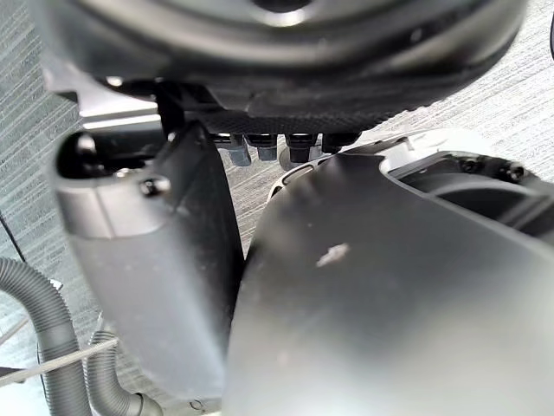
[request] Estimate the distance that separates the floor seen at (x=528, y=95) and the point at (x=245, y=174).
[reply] 663mm
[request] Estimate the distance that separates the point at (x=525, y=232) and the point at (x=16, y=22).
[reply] 1127mm
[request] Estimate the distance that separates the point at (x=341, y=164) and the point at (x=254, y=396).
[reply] 99mm
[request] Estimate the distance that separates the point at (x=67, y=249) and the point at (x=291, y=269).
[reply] 970mm
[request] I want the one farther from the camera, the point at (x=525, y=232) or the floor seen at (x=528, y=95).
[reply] the floor seen at (x=528, y=95)
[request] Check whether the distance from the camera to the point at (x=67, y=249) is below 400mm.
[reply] no
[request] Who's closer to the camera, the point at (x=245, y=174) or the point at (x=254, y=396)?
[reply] the point at (x=254, y=396)
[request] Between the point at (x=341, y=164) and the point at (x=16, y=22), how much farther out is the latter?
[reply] 547mm
